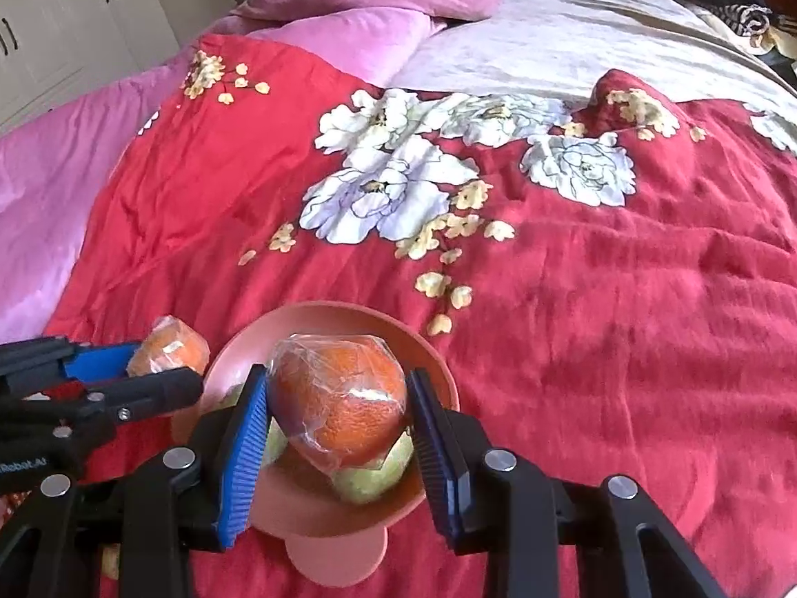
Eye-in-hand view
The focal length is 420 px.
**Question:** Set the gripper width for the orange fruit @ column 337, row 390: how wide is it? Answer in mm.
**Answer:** Around 35 mm, I'd say.

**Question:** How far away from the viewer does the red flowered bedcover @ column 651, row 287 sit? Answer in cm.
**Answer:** 20.8 cm.

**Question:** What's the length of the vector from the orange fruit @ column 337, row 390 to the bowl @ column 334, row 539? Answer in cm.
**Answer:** Roughly 11.1 cm.

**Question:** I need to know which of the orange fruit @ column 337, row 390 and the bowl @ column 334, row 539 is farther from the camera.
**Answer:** I'd go with the bowl.

